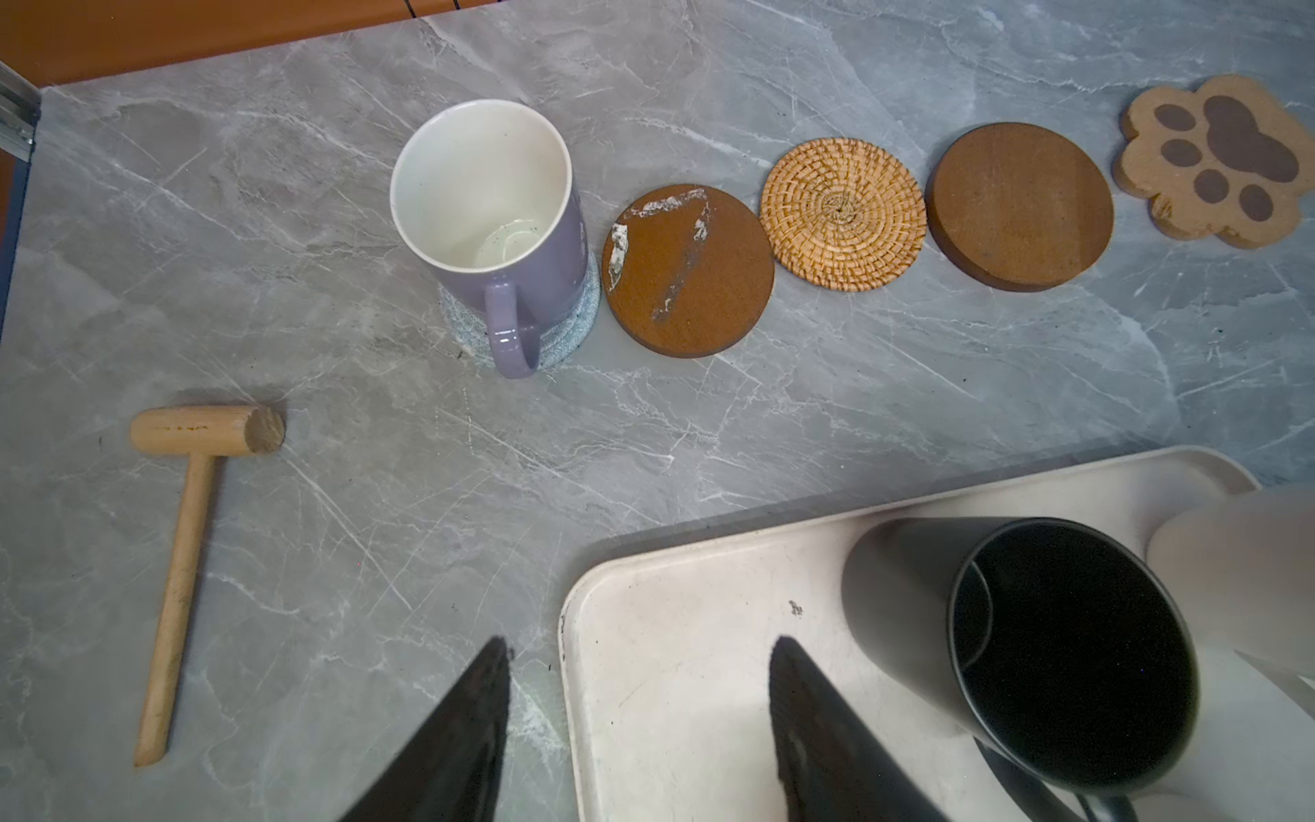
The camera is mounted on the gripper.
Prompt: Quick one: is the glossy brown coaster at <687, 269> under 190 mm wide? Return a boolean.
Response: true

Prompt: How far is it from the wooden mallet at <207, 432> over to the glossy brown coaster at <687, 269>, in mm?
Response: approx. 293 mm

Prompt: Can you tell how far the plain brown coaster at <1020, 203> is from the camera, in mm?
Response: approx. 291 mm

